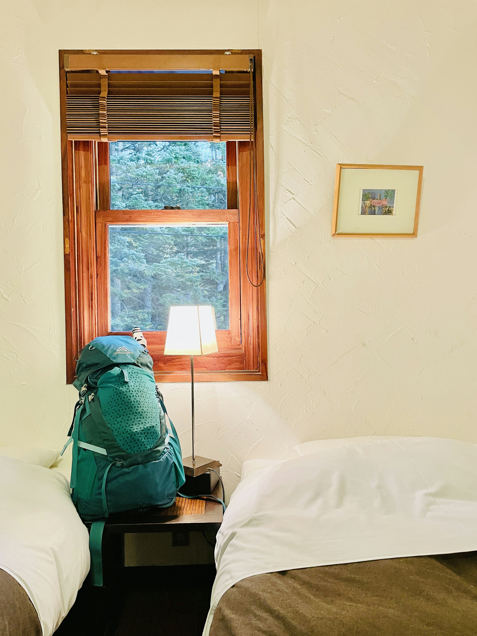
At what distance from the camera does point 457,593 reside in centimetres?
81

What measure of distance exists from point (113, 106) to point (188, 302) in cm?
83

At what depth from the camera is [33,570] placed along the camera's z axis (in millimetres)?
962

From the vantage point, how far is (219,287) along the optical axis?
5.94 ft

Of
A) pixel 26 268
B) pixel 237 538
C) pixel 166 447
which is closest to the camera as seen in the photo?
pixel 237 538

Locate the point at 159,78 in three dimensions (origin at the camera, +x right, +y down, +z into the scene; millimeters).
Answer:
(-314, -952, 1723)

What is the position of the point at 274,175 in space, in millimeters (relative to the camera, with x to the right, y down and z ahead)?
(143, -566, 1725)

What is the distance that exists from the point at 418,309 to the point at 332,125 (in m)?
0.81

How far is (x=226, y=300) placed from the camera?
182 centimetres

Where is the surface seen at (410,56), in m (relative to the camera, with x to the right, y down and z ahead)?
(0.68, -1.04, 1.72)

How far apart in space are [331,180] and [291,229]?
0.25 metres

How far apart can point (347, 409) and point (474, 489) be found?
25.4 inches

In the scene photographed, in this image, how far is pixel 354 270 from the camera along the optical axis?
1.74 meters

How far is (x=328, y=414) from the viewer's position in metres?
1.73

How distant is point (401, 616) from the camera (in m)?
0.76

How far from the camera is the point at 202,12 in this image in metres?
1.71

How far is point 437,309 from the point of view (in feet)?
5.76

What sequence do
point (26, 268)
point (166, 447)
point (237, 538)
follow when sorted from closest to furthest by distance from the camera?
point (237, 538) → point (166, 447) → point (26, 268)

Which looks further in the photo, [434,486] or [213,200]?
[213,200]

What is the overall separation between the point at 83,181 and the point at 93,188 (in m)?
0.05

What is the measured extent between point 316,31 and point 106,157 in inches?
38.4

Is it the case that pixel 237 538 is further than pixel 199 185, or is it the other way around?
pixel 199 185

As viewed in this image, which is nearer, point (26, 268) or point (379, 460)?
point (379, 460)
